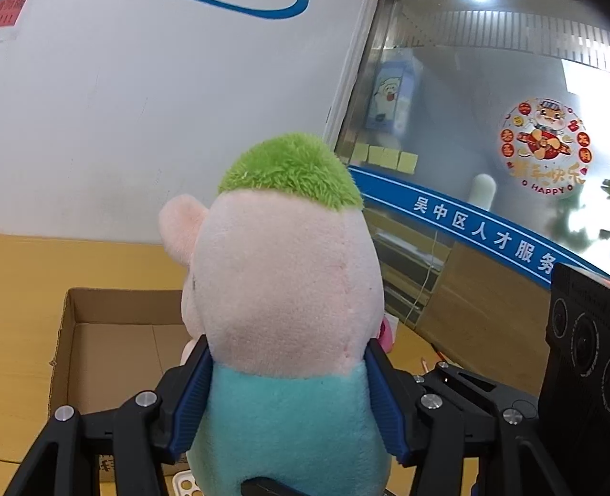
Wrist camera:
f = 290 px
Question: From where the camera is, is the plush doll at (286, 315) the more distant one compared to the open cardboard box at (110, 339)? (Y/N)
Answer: N

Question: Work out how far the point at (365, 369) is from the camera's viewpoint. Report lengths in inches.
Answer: 3.8

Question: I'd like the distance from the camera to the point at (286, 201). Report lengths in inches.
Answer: 4.1

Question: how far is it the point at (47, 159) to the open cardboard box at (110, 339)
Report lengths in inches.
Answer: 23.4

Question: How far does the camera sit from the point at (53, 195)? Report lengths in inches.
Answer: 24.3

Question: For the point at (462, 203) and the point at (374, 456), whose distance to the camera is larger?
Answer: point at (462, 203)

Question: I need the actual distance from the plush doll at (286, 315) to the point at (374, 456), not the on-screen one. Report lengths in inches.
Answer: 2.5

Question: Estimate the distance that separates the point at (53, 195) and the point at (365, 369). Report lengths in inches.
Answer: 37.2

